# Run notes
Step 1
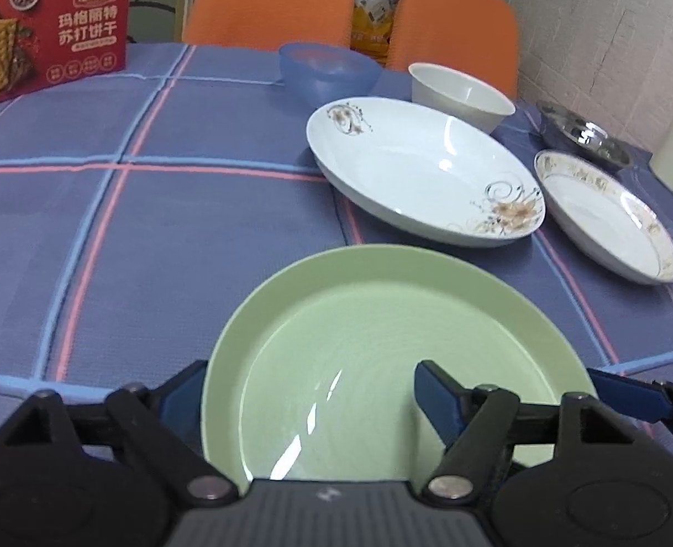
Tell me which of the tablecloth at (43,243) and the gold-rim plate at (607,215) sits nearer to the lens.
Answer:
the tablecloth
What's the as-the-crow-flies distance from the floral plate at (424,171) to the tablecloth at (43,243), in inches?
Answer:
around 10.7 inches
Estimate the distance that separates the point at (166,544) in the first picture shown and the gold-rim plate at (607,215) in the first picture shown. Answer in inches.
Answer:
around 17.2 inches
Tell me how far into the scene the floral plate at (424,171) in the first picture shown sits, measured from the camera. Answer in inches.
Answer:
around 12.4 inches
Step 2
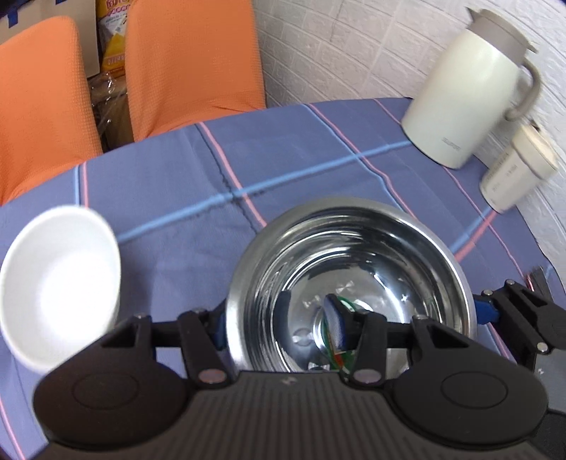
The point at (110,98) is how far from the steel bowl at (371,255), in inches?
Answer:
around 34.8 inches
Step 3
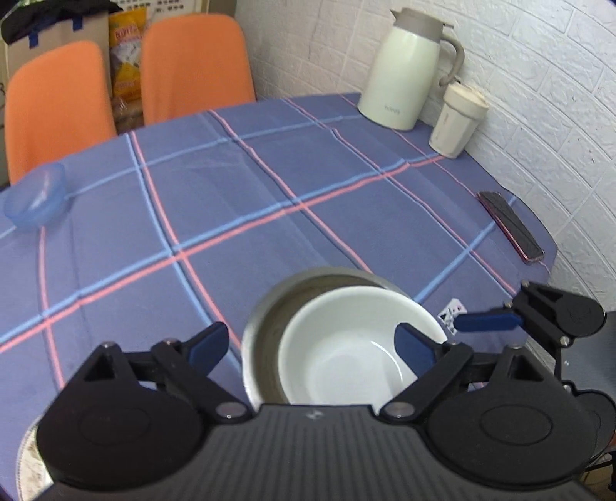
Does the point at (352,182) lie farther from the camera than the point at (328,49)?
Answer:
no
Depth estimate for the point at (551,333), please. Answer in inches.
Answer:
around 5.1 inches
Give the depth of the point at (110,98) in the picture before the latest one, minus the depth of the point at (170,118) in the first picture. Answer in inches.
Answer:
12.1 inches
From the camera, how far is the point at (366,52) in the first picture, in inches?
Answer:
around 45.5 inches
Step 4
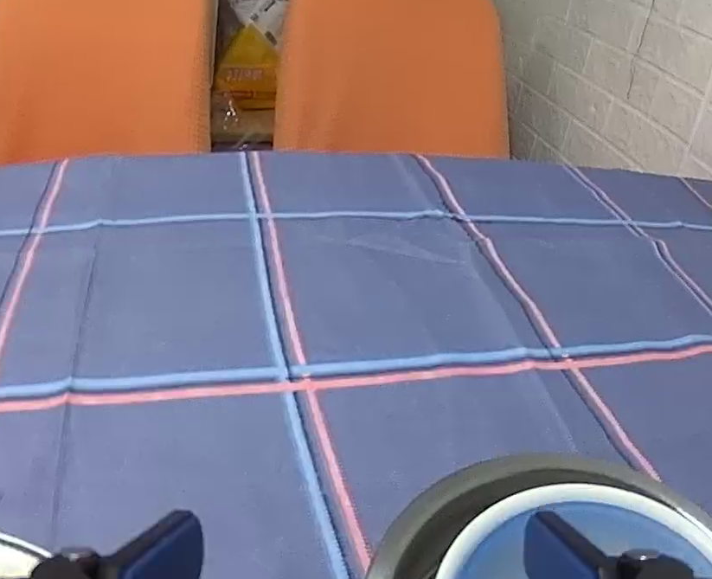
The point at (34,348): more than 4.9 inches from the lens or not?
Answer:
yes
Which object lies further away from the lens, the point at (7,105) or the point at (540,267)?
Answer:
the point at (7,105)
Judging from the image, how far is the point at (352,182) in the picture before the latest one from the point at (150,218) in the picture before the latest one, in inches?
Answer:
around 10.2 inches
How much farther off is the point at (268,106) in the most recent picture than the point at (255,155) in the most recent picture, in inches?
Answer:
around 28.5 inches
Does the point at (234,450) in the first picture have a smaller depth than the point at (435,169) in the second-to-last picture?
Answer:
yes
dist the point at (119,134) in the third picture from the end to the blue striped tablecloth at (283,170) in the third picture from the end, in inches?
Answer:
around 29.4 inches
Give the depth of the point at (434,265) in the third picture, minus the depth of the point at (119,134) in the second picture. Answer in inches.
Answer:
-14.6 inches
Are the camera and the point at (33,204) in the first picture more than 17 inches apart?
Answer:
no
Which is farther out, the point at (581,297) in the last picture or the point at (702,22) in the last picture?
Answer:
the point at (702,22) in the last picture
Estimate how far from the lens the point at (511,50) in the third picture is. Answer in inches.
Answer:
around 13.7 inches
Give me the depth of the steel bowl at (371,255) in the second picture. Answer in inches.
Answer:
around 6.9 inches
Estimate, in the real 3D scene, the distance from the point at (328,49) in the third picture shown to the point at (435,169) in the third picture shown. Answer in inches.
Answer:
around 21.2 inches
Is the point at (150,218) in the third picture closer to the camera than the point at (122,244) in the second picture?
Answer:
no
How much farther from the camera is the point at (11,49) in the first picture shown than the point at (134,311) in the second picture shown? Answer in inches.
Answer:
3.3 inches
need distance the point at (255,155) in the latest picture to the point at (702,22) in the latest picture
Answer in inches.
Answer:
around 24.9 inches
